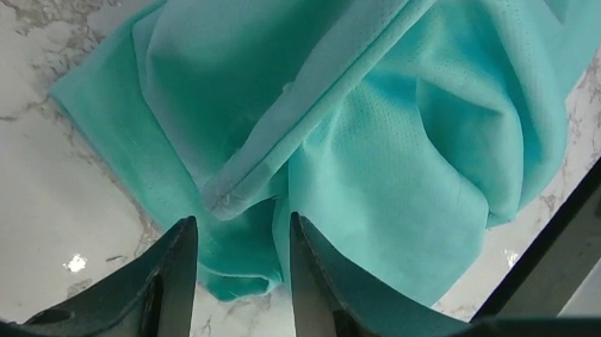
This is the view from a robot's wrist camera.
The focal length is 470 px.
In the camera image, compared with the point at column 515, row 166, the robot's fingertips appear lower.
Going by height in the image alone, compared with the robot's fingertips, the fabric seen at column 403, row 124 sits higher.
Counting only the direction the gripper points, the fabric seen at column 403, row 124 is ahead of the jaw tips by 35 mm.
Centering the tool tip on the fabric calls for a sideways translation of 57 mm right.
